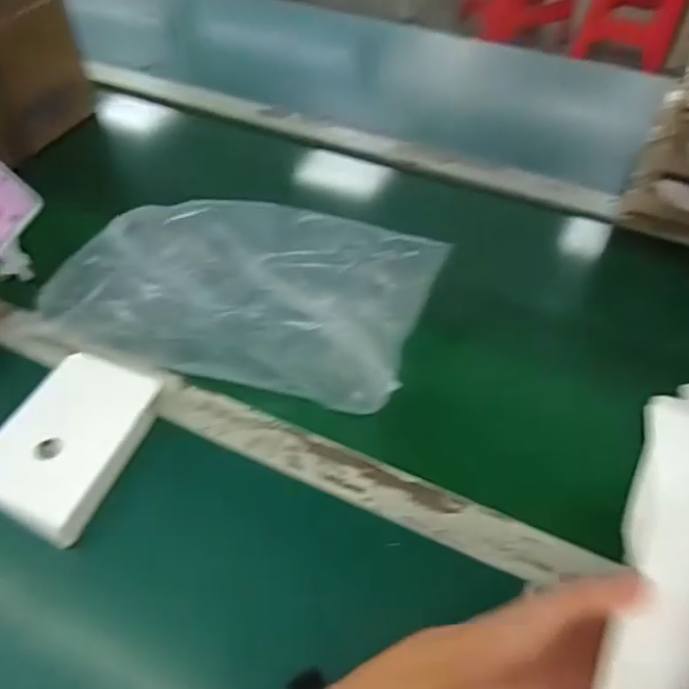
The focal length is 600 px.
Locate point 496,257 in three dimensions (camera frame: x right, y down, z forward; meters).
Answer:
(0.229, -0.127, 0.942)

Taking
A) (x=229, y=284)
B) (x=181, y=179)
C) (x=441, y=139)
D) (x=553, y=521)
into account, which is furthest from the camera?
(x=441, y=139)

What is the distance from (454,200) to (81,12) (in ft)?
3.743

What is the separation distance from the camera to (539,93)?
1586 mm

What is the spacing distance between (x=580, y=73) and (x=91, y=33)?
3.901 feet

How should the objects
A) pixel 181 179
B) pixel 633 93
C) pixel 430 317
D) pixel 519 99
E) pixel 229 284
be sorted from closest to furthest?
pixel 229 284 → pixel 430 317 → pixel 181 179 → pixel 633 93 → pixel 519 99

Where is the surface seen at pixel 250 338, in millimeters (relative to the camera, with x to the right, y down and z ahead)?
(-82, -4, 513)

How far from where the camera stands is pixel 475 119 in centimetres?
171.4

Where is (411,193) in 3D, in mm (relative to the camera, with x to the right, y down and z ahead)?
(103, -230, 970)

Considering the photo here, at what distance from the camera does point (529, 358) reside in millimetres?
655

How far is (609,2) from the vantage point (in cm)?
247.9

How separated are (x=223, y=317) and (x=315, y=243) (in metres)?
0.107

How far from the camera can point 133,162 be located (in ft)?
2.803

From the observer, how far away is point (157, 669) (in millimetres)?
727

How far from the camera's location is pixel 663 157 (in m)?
0.690

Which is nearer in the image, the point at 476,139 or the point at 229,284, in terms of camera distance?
the point at 229,284

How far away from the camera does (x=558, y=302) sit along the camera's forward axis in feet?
2.881

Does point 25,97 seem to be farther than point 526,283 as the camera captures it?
No

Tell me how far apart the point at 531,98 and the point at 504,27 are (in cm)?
117.1

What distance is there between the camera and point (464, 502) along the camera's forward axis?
1.550 ft

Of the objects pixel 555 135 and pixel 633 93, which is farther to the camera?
pixel 555 135

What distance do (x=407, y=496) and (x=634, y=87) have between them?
135.6 centimetres

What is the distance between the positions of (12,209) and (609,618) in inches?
22.08
